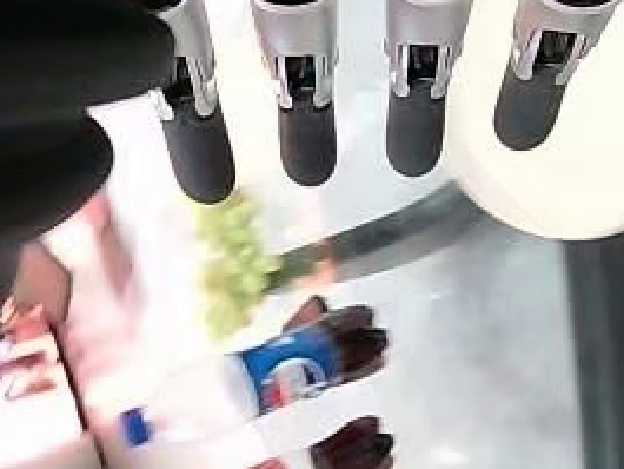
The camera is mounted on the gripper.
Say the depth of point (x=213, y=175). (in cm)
16.4 cm
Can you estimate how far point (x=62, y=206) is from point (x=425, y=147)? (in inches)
4.6 in
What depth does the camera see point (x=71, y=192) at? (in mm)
68 mm
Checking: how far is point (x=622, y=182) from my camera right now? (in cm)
36.1 cm
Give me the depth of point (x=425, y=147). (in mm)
172 mm
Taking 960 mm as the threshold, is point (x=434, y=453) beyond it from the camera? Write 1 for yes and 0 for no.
0
